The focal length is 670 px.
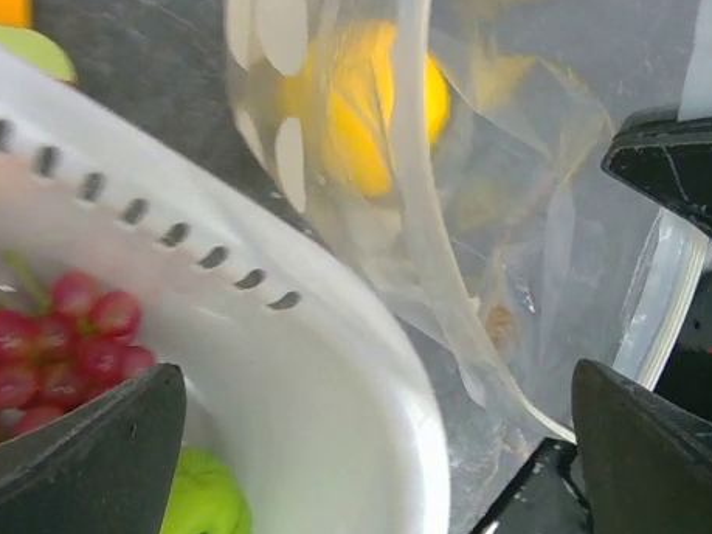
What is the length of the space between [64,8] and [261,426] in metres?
0.203

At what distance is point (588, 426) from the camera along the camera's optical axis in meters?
0.134

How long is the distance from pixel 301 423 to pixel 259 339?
0.127ft

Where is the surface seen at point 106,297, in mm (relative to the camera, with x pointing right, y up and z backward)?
(-96, -12, -263)

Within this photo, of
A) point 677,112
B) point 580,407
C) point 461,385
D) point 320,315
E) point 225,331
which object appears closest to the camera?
point 580,407

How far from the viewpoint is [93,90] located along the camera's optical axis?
30.8 cm

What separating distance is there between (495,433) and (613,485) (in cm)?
28.2

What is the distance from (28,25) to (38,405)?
6.46 inches

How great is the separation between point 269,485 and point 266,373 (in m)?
0.056

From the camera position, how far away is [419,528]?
0.664 ft

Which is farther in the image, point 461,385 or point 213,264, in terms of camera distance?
point 461,385

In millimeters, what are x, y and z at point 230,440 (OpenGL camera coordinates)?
(-54, -74, -288)

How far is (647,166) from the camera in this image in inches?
6.52

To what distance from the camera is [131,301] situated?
0.265 meters

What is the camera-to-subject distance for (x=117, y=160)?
0.549 feet

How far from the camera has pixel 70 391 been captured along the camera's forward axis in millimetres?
258

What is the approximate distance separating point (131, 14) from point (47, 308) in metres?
0.142

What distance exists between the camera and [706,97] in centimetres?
15.5

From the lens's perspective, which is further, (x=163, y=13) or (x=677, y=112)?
(x=163, y=13)

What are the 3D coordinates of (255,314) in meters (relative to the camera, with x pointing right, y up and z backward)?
(-0.030, -0.015, -0.205)

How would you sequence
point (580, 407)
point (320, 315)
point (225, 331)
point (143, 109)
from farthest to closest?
point (143, 109)
point (225, 331)
point (320, 315)
point (580, 407)

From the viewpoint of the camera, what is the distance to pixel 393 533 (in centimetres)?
20.7

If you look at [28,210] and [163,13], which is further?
[163,13]
